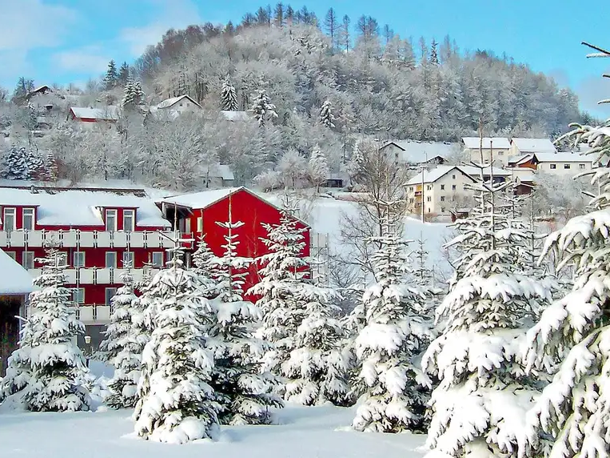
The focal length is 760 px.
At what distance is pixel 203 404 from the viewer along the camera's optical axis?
1567cm

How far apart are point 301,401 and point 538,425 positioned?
49.2 ft

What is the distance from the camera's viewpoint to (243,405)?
18.3 meters

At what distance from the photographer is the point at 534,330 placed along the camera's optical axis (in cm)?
884

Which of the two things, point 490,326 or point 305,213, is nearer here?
point 490,326

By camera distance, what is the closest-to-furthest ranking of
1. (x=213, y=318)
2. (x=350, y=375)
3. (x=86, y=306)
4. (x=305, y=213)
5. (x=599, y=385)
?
(x=599, y=385) → (x=213, y=318) → (x=350, y=375) → (x=86, y=306) → (x=305, y=213)

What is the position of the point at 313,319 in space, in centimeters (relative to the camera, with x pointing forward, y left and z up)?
(2352, -27, -279)

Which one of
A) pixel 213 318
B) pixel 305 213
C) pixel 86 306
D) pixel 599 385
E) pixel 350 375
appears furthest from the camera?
pixel 305 213

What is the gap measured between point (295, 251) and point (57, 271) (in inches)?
296

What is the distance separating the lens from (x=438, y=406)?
1289 cm

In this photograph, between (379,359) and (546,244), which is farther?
(379,359)

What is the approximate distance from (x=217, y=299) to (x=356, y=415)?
443 cm

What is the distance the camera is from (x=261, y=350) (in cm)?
1814

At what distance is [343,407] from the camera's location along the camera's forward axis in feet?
76.9

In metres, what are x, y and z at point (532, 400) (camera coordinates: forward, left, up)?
(12.22, -3.69, -2.78)

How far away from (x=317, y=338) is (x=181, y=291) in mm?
7703

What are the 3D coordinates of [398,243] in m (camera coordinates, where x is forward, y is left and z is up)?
(19.09, -2.36, -0.35)

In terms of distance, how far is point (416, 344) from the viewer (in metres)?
18.6

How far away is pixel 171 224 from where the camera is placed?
48.8m

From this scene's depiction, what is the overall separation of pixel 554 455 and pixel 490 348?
11.9 feet

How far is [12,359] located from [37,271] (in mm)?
23664

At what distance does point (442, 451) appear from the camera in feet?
38.5

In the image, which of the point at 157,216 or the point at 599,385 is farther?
the point at 157,216
